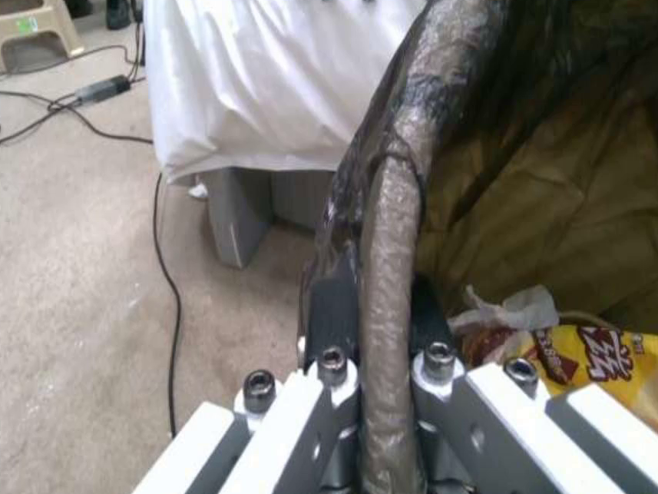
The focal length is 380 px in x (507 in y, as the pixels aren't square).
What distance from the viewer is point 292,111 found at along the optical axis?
1.608 feet

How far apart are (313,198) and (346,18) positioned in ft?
1.141

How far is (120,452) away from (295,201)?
44.5 centimetres

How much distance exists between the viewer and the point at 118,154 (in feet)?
3.349

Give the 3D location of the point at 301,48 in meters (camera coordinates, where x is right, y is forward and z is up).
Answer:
(-0.033, 0.461, 0.182)

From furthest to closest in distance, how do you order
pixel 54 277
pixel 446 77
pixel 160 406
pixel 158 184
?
pixel 158 184 > pixel 54 277 > pixel 160 406 > pixel 446 77

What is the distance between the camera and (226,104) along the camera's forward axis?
50.5 cm

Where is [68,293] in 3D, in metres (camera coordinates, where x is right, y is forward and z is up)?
(-0.483, 0.691, -0.065)

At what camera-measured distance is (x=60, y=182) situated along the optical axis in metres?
0.927

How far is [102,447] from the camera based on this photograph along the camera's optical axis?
0.510 meters

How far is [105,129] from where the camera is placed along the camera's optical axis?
43.73 inches

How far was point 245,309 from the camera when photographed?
0.668 metres

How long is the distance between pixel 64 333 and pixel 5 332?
0.099 meters

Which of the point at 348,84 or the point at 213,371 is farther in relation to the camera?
the point at 213,371

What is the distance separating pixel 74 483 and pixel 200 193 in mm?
522

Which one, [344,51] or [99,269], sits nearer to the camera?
[344,51]

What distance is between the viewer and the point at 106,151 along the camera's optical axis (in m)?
1.031

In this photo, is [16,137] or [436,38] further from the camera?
[16,137]

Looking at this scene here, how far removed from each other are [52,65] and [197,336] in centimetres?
132.0

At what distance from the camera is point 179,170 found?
1.888 ft

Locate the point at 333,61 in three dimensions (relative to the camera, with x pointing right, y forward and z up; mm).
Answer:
(6, 454, 168)

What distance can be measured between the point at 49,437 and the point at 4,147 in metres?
0.829

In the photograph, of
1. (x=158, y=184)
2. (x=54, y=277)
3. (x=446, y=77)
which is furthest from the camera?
(x=158, y=184)
